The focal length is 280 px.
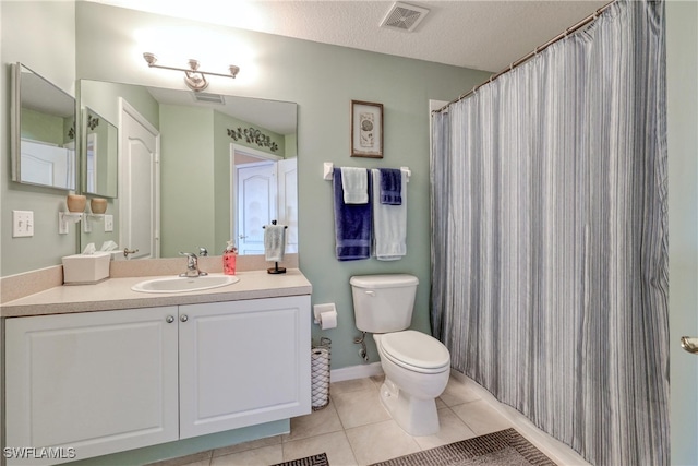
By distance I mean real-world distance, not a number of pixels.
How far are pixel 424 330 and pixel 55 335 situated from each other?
7.04 feet

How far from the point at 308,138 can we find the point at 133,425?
5.92 ft

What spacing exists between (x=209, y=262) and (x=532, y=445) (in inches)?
81.5

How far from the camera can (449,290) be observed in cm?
202

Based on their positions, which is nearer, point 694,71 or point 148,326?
point 694,71

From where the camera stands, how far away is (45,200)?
135 cm

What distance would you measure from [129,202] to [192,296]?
874mm

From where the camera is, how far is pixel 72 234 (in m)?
1.54

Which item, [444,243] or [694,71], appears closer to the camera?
[694,71]

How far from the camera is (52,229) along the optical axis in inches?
54.7

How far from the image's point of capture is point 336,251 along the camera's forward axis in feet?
6.66

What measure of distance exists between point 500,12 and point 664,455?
2.19 meters

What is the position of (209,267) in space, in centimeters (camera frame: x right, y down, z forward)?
(-89, 22, 180)

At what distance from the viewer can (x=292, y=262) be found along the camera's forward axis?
1970mm

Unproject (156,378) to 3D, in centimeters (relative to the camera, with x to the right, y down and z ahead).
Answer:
(-85, 64, 125)

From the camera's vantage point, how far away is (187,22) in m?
1.77

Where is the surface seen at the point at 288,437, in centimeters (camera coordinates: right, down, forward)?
(-33, 111, 153)

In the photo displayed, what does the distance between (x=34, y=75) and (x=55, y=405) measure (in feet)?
4.68

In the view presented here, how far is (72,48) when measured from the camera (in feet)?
5.16

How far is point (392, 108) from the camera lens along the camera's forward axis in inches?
85.0

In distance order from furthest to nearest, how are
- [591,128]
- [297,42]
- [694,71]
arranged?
[297,42] → [591,128] → [694,71]

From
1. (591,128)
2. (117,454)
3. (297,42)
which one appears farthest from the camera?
(297,42)

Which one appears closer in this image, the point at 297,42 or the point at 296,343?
the point at 296,343
